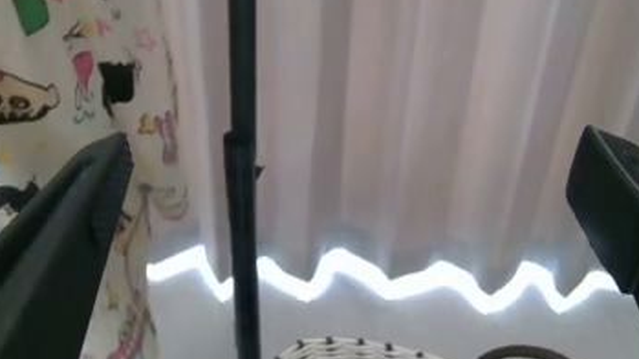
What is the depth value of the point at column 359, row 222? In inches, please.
56.0 inches
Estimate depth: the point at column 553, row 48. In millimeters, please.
1111 millimeters
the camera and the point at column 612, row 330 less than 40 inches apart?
no
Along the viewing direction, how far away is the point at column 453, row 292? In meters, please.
1.443 meters
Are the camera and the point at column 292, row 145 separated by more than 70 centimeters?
yes
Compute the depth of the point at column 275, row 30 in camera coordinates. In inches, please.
42.6 inches
